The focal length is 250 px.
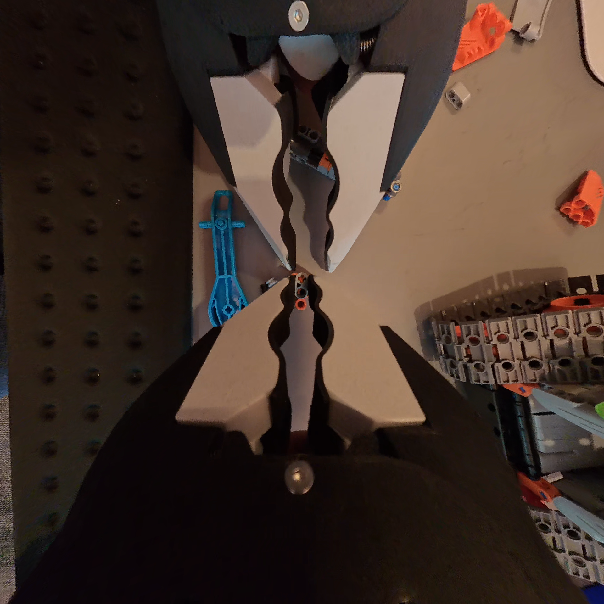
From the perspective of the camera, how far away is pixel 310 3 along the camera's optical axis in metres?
0.071

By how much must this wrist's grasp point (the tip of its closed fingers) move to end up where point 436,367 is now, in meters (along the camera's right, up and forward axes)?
(0.101, -0.064, 0.039)

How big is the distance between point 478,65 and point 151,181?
0.785 feet

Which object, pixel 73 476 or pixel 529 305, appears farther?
pixel 529 305

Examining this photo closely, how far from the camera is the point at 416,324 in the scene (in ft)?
0.617

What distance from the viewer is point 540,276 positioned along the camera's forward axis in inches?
7.70

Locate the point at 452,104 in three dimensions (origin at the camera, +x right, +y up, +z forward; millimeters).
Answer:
(108, 142, 181)

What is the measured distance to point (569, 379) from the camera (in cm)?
13.0

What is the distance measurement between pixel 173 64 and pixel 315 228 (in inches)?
4.30

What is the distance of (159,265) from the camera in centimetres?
15.0

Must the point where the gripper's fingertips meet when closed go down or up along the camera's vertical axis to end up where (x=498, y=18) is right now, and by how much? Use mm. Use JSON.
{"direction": "up", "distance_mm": 174}

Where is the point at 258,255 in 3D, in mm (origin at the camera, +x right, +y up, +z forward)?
(-30, 32, 175)

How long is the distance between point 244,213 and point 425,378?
0.148 metres

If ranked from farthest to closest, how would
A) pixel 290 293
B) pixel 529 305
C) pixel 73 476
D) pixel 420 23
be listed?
pixel 529 305, pixel 73 476, pixel 290 293, pixel 420 23

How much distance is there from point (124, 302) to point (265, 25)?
144 mm

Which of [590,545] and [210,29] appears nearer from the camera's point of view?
[210,29]

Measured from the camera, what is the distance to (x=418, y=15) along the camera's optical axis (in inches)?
2.86

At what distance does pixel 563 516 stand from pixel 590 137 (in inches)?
10.29

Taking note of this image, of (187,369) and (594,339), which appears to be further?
(594,339)

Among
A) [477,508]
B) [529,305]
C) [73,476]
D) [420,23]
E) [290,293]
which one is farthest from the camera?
[529,305]

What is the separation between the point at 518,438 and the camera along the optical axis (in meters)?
0.158

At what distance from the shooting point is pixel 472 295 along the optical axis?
19.1 centimetres

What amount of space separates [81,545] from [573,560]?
23.9 cm

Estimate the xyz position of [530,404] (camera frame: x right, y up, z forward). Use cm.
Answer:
(13.6, -6.1, 15.1)

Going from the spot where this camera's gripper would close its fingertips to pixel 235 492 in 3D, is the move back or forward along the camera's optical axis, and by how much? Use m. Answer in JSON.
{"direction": "back", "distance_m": 0.105}

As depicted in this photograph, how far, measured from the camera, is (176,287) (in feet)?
0.514

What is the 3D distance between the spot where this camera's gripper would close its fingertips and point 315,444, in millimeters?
122
